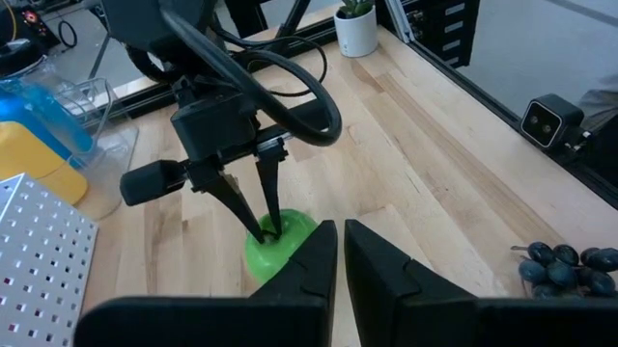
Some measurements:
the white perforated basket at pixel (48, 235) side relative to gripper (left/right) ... left
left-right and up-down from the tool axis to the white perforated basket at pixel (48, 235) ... left: 32.2 centimetres, down: 13.5 centimetres
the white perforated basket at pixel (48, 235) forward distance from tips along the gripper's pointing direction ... 22.2 centimetres
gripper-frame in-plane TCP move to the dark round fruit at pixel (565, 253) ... right: 20.4 centimetres, down: 9.5 centimetres
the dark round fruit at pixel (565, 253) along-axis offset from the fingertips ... 12.7 centimetres
